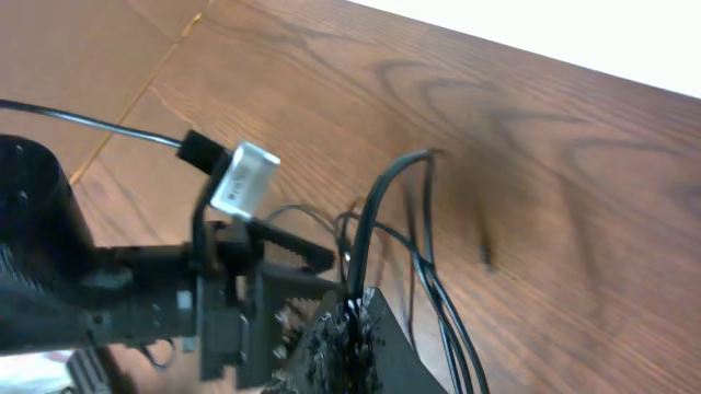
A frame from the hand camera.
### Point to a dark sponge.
no dark sponge in view

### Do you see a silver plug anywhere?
yes

